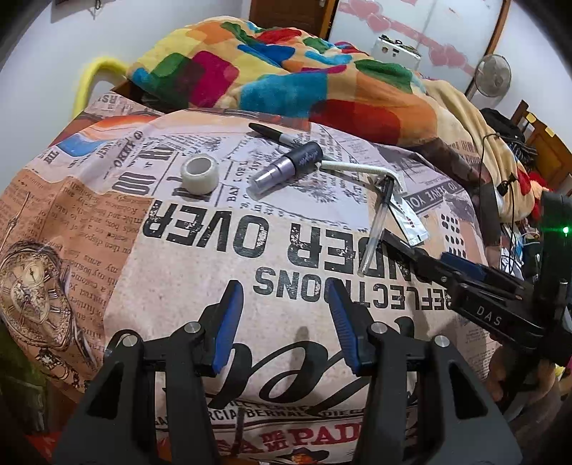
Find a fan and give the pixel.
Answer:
(494, 75)

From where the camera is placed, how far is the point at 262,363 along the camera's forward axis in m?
0.133

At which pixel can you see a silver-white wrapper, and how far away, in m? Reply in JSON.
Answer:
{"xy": [407, 220], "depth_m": 0.217}

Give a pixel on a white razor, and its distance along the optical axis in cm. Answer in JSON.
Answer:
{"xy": [361, 168], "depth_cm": 23.6}

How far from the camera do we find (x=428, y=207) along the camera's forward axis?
0.804ft

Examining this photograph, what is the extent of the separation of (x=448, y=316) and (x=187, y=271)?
0.251 metres

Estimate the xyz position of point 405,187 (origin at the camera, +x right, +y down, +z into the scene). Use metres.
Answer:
(0.157, -0.057, 0.256)

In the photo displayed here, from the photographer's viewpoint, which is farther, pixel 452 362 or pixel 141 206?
pixel 141 206

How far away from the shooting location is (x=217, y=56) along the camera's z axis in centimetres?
39.2

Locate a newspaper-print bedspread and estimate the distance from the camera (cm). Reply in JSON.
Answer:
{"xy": [200, 286], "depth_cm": 15.6}

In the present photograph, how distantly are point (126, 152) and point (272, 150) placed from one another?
0.661 feet

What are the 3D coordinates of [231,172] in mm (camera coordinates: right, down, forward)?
(-59, -63, 226)

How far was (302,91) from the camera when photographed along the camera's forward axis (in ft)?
1.121

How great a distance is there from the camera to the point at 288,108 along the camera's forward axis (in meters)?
0.361

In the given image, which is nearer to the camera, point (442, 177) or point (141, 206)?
point (141, 206)

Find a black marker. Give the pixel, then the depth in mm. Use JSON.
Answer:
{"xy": [275, 135], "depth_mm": 255}

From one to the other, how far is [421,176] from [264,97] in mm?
309

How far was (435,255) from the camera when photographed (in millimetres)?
205

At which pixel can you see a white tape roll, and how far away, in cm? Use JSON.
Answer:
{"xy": [198, 175], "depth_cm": 18.6}

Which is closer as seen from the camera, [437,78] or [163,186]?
[163,186]

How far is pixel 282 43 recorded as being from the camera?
1.595 ft

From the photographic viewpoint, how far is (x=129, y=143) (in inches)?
9.04

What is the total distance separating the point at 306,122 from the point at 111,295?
0.324 metres
